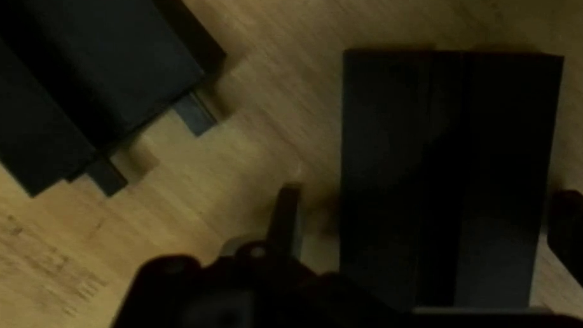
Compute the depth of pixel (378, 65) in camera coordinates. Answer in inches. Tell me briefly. The estimated depth of pixel (378, 65) from the camera is 5.2 in.
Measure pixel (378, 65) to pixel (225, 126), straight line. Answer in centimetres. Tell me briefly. The distance separating pixel (378, 65) and pixel (225, 126) is roughly 5.6 cm.
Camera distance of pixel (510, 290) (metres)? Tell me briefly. Pixel (510, 290) sits 0.149 m from the camera.
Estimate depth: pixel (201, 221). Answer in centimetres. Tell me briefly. Pixel (201, 221) lies at roughly 17.1 cm from the camera.
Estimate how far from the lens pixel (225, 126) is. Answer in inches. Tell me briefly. Pixel (225, 126) is at a depth of 6.3 in.
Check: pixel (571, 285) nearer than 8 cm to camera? no
